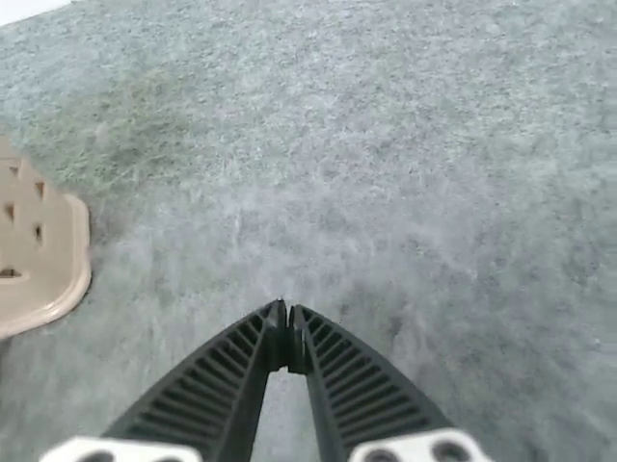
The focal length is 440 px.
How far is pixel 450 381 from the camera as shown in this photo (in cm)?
15.2

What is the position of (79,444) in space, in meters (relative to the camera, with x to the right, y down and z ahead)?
(-0.037, 0.037, 0.073)

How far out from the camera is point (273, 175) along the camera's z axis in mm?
208

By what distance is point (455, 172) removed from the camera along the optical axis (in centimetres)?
19.1

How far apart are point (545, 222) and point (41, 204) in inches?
8.12

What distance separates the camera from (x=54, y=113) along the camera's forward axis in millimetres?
259

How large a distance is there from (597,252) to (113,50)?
0.28 meters

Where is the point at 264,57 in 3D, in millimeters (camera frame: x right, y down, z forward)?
(-22, -96, 249)

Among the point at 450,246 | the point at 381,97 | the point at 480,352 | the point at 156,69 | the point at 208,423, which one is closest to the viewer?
the point at 208,423

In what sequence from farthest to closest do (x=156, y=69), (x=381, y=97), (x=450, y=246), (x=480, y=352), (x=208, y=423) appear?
(x=156, y=69) → (x=381, y=97) → (x=450, y=246) → (x=480, y=352) → (x=208, y=423)

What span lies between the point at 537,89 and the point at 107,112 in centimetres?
22.4

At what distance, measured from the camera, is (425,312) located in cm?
16.5

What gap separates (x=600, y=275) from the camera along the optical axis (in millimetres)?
160

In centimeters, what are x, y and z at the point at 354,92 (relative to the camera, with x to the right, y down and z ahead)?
(2.6, -6.8, 22.4)

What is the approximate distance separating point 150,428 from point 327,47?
21.6 cm

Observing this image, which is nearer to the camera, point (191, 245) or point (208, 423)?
point (208, 423)

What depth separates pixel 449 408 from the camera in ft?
0.49

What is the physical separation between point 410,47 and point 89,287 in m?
0.20

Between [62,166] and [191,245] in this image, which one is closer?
[191,245]

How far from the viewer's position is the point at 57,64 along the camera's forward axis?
28.2 cm

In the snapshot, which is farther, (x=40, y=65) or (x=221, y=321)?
(x=40, y=65)

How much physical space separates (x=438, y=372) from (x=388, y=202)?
0.236ft

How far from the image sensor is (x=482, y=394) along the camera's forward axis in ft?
0.49
